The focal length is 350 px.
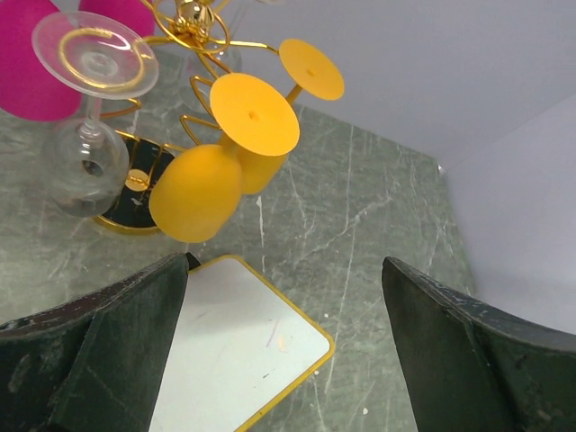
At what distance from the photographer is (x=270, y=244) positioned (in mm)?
601

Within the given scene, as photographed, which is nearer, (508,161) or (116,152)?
(116,152)

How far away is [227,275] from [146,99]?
340 millimetres

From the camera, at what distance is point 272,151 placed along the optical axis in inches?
9.97

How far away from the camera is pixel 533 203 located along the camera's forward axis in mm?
831

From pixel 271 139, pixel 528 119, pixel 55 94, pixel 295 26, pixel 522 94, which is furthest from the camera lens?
pixel 528 119

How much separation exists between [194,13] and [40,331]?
286 mm

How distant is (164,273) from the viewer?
0.124 m

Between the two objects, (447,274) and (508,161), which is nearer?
(447,274)

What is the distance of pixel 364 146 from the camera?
87.3 centimetres

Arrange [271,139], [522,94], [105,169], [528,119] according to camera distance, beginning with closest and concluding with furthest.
[271,139], [105,169], [522,94], [528,119]

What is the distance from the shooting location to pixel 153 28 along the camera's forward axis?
1.321 ft

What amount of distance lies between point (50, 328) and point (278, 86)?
0.758 m

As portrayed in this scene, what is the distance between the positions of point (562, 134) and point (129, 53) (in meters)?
0.943

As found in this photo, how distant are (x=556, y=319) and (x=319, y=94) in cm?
77.0

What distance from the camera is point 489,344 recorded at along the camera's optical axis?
0.073 meters

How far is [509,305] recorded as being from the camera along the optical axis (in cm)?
83.2

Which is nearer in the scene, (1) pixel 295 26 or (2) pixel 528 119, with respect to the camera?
(1) pixel 295 26

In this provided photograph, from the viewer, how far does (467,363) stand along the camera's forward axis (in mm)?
82

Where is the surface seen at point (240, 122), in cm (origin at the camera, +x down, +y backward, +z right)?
(-6.8, -25.2, -3.3)

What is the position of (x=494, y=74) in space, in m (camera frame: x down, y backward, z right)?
(-0.310, -0.750, 0.447)

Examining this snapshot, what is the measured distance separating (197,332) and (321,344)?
5.68 inches

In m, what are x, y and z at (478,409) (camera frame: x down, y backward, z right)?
(0.043, -0.078, 0.043)
